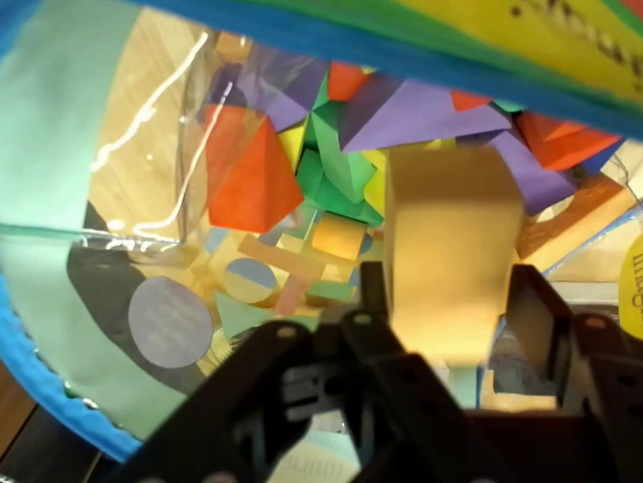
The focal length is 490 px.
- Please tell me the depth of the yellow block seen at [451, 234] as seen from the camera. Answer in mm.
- About 135 mm.
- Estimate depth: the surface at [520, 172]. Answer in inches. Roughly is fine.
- Looks like 12 in.
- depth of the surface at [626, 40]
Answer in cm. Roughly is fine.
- The camera is 8 cm from the surface at [626, 40].
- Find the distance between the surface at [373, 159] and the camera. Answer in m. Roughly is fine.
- About 0.32 m.
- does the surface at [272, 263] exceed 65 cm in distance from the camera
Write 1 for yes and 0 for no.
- 0
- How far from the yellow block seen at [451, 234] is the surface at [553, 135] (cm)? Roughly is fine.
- The distance is about 17 cm.
